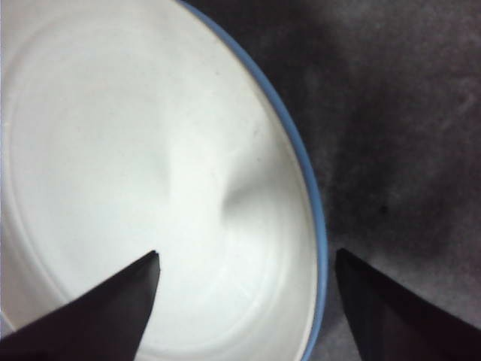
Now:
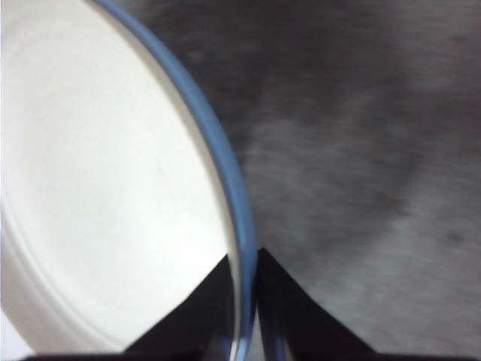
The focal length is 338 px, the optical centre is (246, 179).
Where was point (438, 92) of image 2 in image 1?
[341, 28]
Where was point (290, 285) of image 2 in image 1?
on the gripper
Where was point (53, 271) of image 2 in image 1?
out of view
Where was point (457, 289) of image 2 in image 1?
hidden
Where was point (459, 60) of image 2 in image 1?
out of view
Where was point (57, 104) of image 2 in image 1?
out of view
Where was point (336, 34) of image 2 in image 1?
out of view
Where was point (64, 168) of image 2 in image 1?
out of view
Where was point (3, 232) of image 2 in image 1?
out of view
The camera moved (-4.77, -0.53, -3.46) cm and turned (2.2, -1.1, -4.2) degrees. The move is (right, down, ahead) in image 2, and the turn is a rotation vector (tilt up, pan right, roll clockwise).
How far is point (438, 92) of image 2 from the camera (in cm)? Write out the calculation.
Same point in image 1: (341, 28)
Lens distortion: small
Without the rotation = (341, 28) rotated by (-2.2, 1.1, 4.2) degrees = (357, 50)
Shift in x = 357 - 438 = -81 px
Pixels from centre = 357 - 246 = 111 px
Depth = (focal length × move right - pixels from centre × move ahead) / shift = (338 × (-4.77) - 111 × (-3.46)) / (-81) = (-1612.26 - (-384.06)) / (-81) = -1228.2 / (-81) = 15.2 cm
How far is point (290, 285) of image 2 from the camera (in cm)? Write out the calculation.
Same point in image 1: it moves with the camera, so can't triangulate
Depth by eye ≈ 9.3 cm
